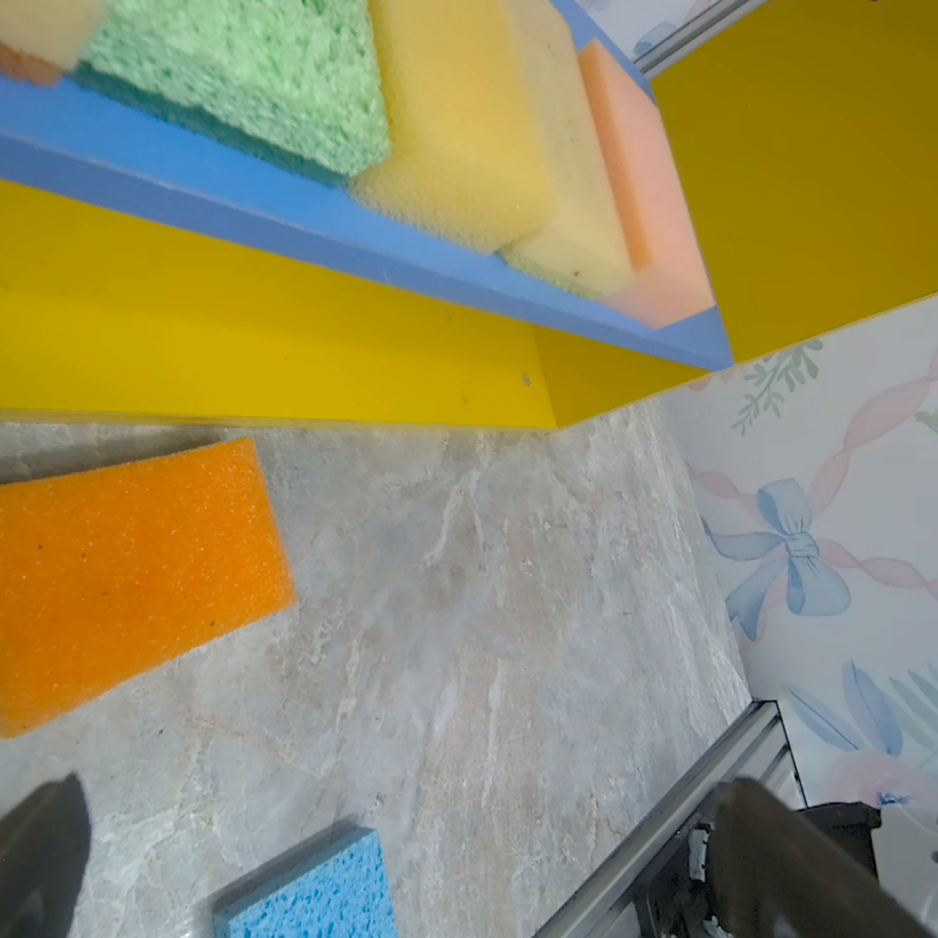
Keeping the orange sponge near (119, 563) visible while masking the dull yellow sponge near (574, 250), from which side of the image should a card slide in: left or right?
Answer:
right
To keep a tool well away from the orange sponge near (119, 563), on which side of the pale yellow sponge near (463, 177) should it wait, left or right in the image?
Answer:
right
